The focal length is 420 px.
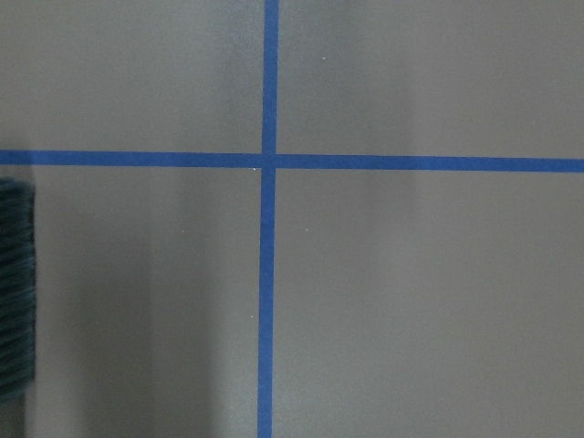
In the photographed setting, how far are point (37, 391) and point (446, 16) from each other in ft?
1.268

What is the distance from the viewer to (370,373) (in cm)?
29.8

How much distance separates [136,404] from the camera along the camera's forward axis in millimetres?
289

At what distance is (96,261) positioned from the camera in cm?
28.9

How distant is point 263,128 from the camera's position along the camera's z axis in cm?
29.4

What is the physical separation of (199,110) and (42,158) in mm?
111

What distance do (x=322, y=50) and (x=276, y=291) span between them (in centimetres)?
17.2

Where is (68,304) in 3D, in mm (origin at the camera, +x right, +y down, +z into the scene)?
(-153, 59, 288)

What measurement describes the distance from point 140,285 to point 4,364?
99 millimetres

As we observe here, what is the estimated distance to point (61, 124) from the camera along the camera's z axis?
28.7 centimetres

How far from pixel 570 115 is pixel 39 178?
0.378 meters

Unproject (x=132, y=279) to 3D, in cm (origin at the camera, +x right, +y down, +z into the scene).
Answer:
(-11.0, 4.3, 29.0)

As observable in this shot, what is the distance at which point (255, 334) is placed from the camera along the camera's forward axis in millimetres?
294

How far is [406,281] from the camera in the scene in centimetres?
29.9

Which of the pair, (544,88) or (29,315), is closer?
(29,315)

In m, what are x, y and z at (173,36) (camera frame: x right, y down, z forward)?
(-0.082, -0.126, 0.292)

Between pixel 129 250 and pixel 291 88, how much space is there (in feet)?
0.520

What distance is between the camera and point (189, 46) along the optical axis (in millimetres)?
292

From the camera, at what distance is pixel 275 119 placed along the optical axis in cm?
29.5
